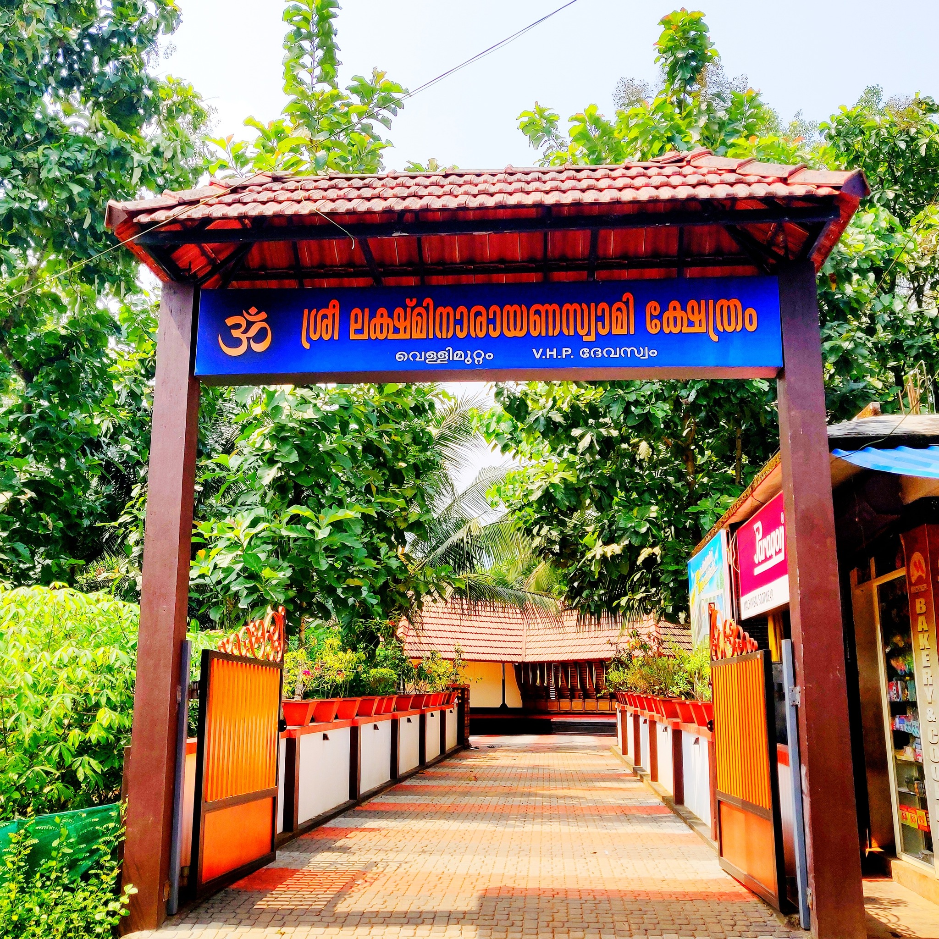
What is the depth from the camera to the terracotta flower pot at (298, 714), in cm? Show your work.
Edge pixels: (283, 702), (318, 702)
Physical size across the line of sight: about 34.5 cm
Size in the image = 318 - 283 = 35 px
Focal length: about 890 px
Distance from the camera = focal length * physical size / size in the image = 890 * 34.5 / 35 = 877.3 cm
